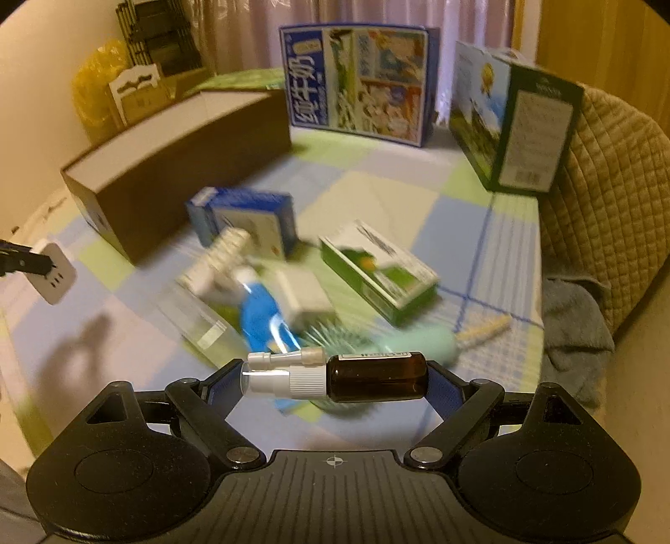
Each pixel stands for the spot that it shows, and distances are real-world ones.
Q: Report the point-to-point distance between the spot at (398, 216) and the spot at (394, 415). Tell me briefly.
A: Around 252 mm, point to point.
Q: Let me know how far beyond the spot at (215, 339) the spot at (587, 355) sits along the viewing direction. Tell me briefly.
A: by 255 mm
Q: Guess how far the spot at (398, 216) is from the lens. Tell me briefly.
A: It's 389 mm away.
